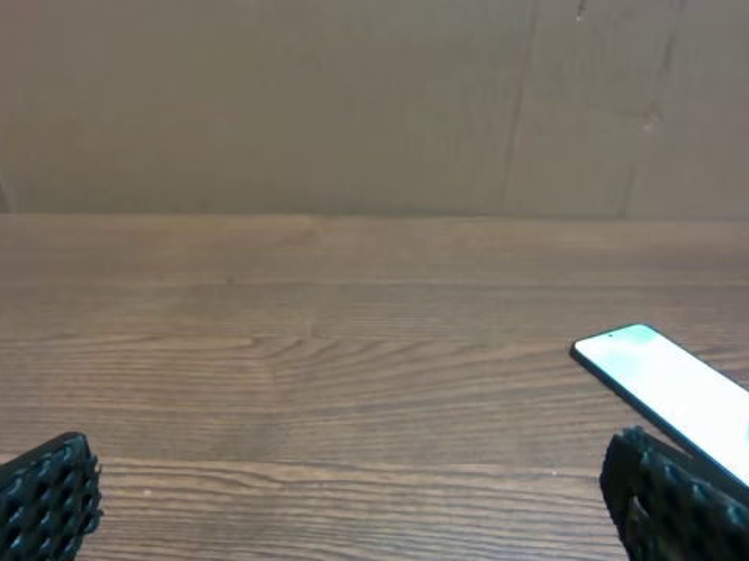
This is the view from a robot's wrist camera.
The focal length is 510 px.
[INFO] gripper advance needed to reach the phone (inches): 6.9
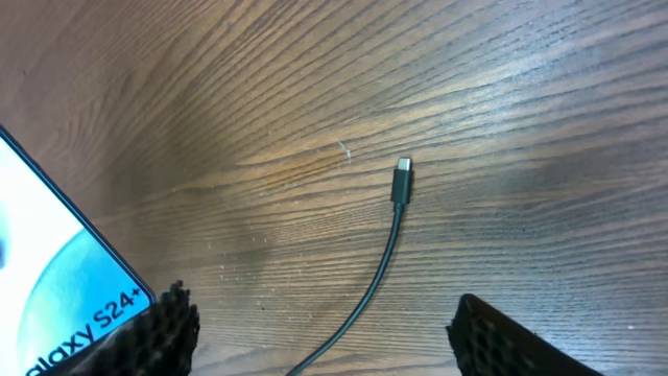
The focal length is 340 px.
[INFO] gripper advance needed to reach the phone (inches): 2.4
